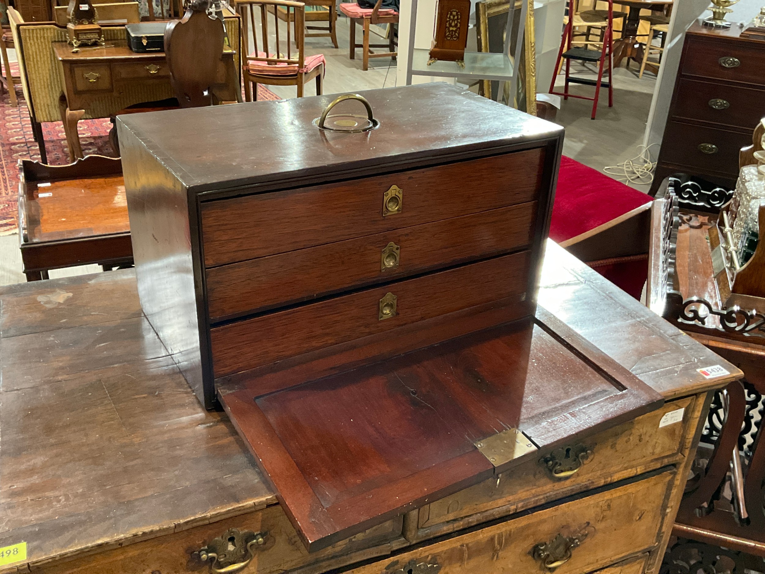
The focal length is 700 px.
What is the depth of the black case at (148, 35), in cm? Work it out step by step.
Edge pixels: (126, 36), (163, 36)
True span: about 17.6 cm
Span in the image = 163 - 126 = 37 px
Depth = focal length * true span / span in the image = 700 * 17.6 / 37 = 333.0 cm
